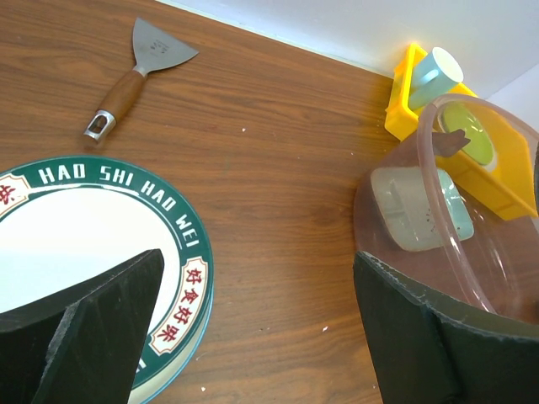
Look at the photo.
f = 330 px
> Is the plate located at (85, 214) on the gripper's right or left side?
Left
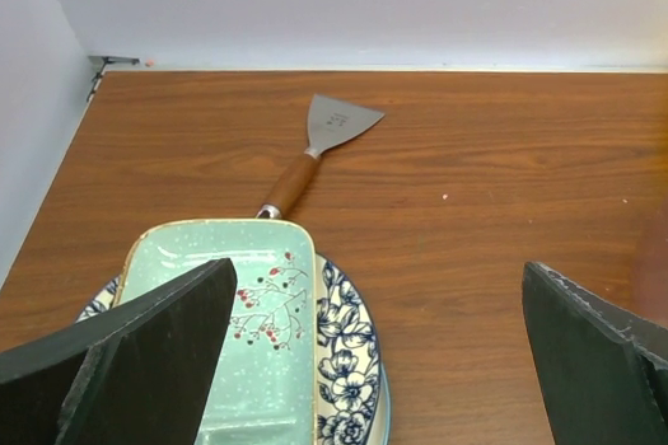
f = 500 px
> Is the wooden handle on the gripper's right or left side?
Left
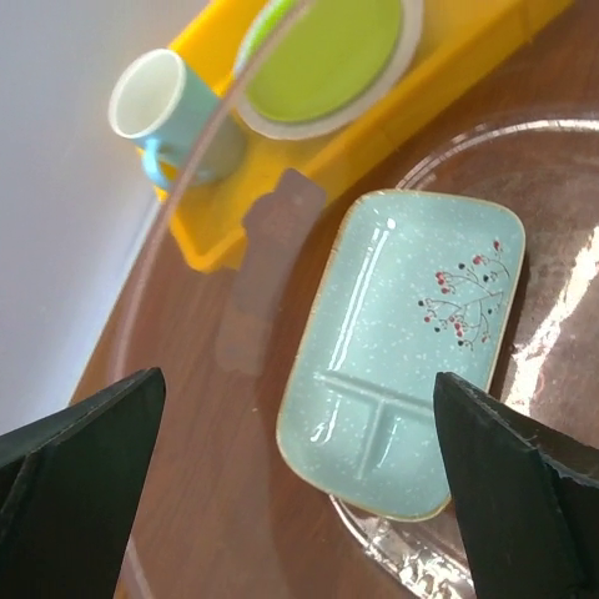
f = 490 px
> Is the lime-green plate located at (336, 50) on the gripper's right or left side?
Right
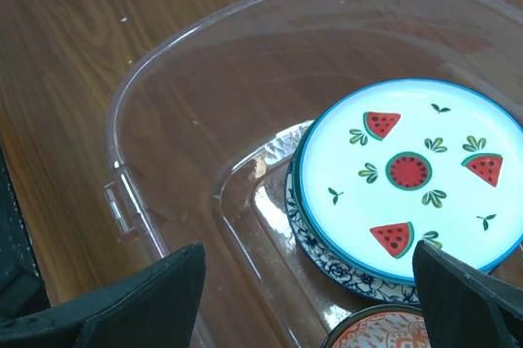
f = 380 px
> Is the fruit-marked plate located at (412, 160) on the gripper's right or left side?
Right
